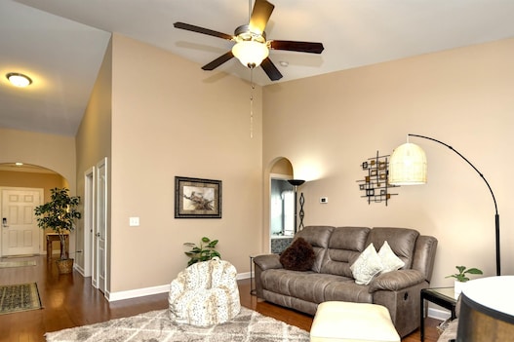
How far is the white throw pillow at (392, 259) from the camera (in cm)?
356.2
